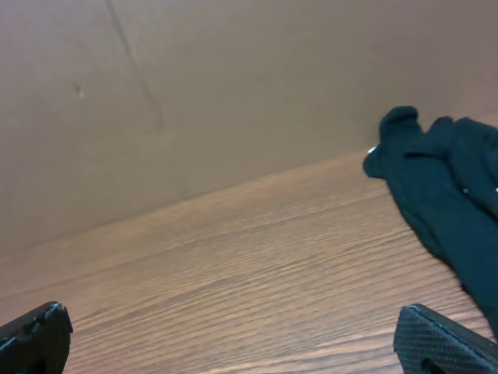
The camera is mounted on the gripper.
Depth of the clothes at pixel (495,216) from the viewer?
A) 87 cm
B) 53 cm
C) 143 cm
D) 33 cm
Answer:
D
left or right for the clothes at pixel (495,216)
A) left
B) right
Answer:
B
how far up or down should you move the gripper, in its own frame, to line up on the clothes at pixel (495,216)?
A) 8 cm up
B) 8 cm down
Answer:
B
